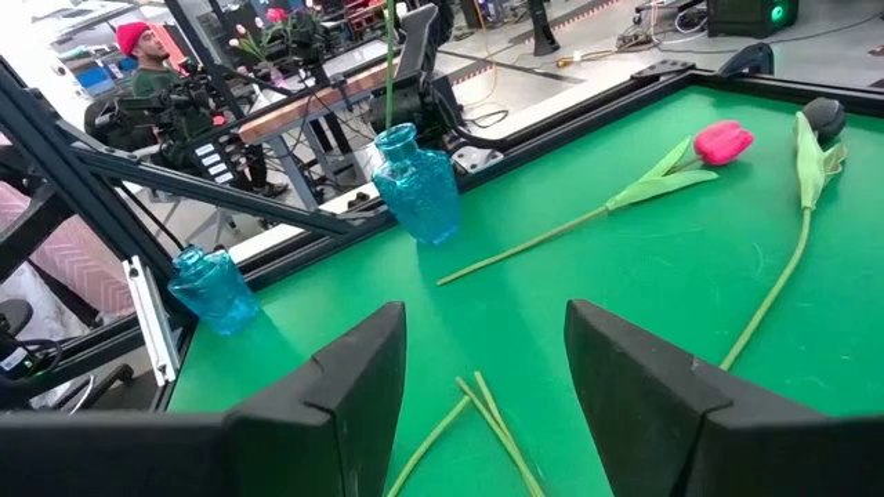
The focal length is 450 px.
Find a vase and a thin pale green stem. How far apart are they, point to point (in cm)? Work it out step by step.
Vase: pixel (412, 177), depth ≈ 45.9 cm
Thin pale green stem: pixel (600, 211), depth ≈ 43.7 cm
Offset across the image ≈ 18.8 cm
Depth offset = 45.9 − 43.7 = 2.2 cm
Distance = √(offset across the image² + depth offset²) = √(18.8² + 2.2²) = 18.9 cm
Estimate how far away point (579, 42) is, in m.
4.007
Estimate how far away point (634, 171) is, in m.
0.478
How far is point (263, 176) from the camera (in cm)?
195.0
